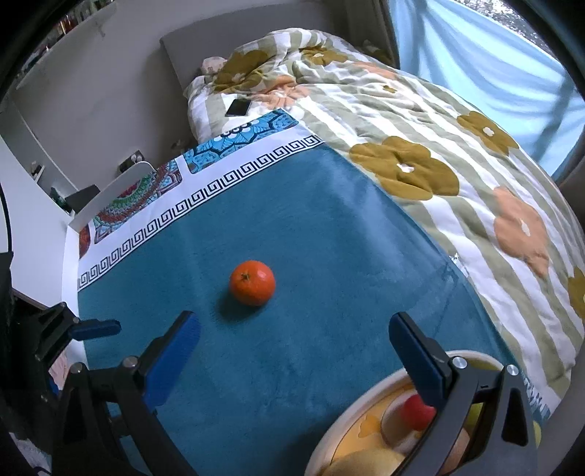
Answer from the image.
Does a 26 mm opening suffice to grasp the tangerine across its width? no
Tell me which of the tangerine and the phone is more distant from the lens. phone
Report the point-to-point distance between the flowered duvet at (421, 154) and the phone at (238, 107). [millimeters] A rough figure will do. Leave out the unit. 658
